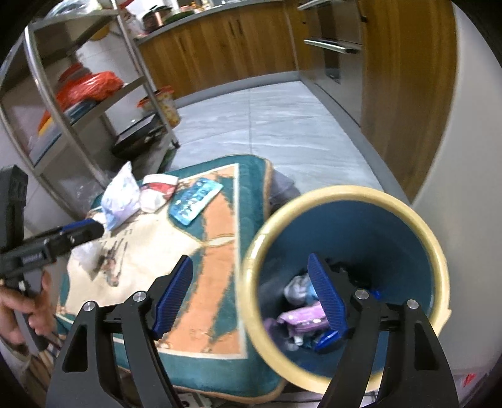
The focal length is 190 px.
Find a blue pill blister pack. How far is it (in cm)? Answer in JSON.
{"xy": [194, 200], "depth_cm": 33.7}
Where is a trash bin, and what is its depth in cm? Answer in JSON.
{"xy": [361, 227], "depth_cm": 26.9}
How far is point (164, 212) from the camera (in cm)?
35.0
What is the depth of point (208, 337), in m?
0.19
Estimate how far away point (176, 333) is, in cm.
20.0
